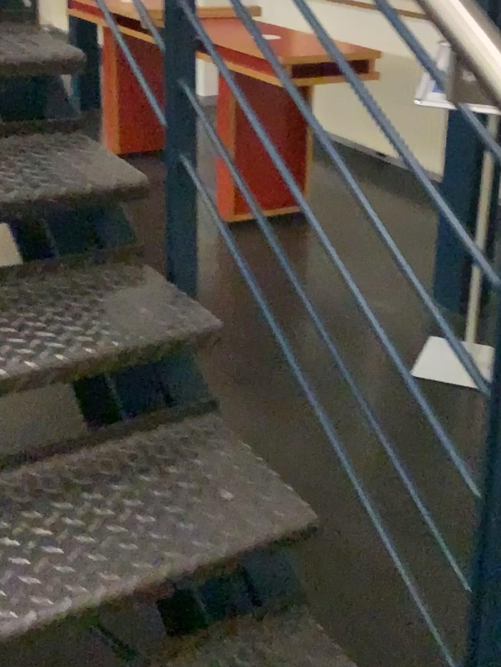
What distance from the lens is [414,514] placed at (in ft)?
8.19

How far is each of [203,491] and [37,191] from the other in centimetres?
60

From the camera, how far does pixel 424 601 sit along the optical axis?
2192 millimetres

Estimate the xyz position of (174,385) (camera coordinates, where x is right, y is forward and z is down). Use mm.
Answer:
(-125, 1687, 85)

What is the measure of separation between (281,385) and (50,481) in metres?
1.77

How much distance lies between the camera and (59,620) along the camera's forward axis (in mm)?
1638

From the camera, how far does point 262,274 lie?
4.05m

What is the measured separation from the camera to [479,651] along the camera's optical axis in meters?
1.23

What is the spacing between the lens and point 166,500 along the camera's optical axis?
4.74ft

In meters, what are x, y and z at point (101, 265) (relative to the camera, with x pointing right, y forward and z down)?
(-0.27, 1.78, -0.12)

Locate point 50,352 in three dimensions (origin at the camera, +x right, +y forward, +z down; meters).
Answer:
(-0.29, 1.49, 0.03)

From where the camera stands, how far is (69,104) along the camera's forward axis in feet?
6.55

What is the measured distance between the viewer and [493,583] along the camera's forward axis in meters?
1.19

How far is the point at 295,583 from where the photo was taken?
1.56 m
